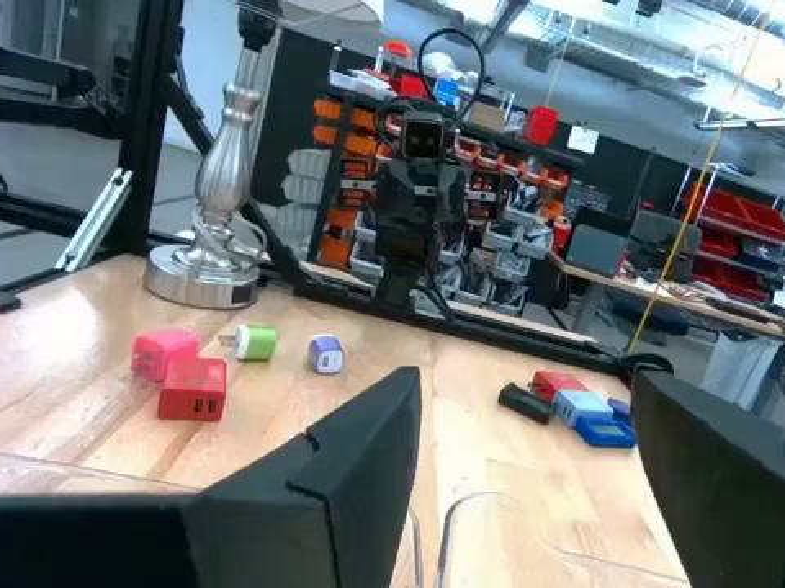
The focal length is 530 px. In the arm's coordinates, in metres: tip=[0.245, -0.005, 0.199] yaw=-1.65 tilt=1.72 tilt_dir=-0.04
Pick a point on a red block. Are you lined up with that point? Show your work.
Red block: at (197, 376)
Spot straight below the gripper: below the picture
Error right in the picture ≈ -0.181 m
Error up in the picture ≈ 0.274 m
Picture right, in the arm's axes = (cos(yaw), sin(yaw)) = (cos(-1.65), sin(-1.65)) = (-0.079, -0.997)
Picture up, in the arm's axes = (-sin(yaw), cos(yaw)) = (0.997, -0.079)
Move = error right * picture right + error up * picture up = -0.181 * (-0.079, -0.997) + 0.274 * (0.997, -0.079) = (0.287, 0.159) m
New position = tip + move = (0.245, -0.005) + (0.287, 0.159) = (0.532, 0.154) m
Length of the move = sqrt(0.287^2 + 0.159^2) = 0.328 m
Lined up (within 0.02 m)? 0.328 >= 0.02, so no
